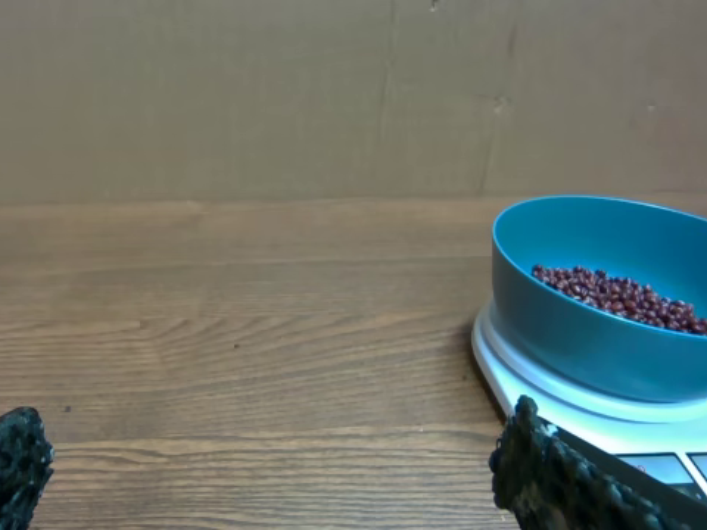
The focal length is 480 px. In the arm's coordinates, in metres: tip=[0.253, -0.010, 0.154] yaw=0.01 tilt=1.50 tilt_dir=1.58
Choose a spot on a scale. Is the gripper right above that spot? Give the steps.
Scale: pixel (682, 440)
Where the gripper would land: below the image
Error right in the image ≈ 0.228 m
Error up in the image ≈ 0.117 m
Image right, in the arm's axes = (cos(yaw), sin(yaw)) = (cos(0.01), sin(0.01)) = (1.000, 0.010)
Image up, in the arm's axes = (-sin(yaw), cos(yaw)) = (-0.010, 1.000)
Move = error right * image right + error up * image up = 0.228 * (1.000, 0.010) + 0.117 * (-0.010, 1.000) = (0.227, 0.119) m
Target = tip + move = (0.253, -0.010) + (0.227, 0.119) = (0.480, 0.109) m
Length of the move = sqrt(0.227^2 + 0.119^2) = 0.256 m
Lined up (within 0.02 m)? 0.256 >= 0.02, so no
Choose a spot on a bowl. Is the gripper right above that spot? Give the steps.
Bowl: pixel (653, 243)
Where the gripper would land: below the image
Error right in the image ≈ 0.270 m
Error up in the image ≈ 0.241 m
Image right, in the arm's axes = (cos(yaw), sin(yaw)) = (cos(0.01), sin(0.01)) = (1.000, 0.010)
Image up, in the arm's axes = (-sin(yaw), cos(yaw)) = (-0.010, 1.000)
Move = error right * image right + error up * image up = 0.270 * (1.000, 0.010) + 0.241 * (-0.010, 1.000) = (0.268, 0.244) m
Target = tip + move = (0.253, -0.010) + (0.268, 0.244) = (0.521, 0.234) m
Length of the move = sqrt(0.268^2 + 0.244^2) = 0.362 m
Lined up (within 0.02 m)? 0.362 >= 0.02, so no
